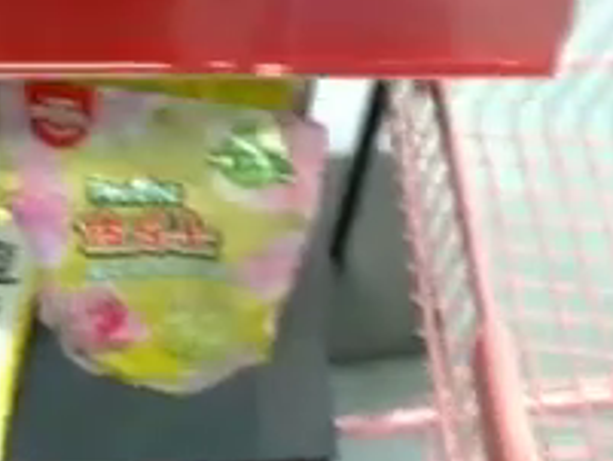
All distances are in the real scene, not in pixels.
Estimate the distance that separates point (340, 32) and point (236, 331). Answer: 34.8 centimeters
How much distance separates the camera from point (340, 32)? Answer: Estimated at 26.7 centimeters.
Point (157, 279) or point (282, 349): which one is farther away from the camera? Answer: Point (282, 349) lies farther out.
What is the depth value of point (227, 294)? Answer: Roughly 56.0 centimeters from the viewpoint.
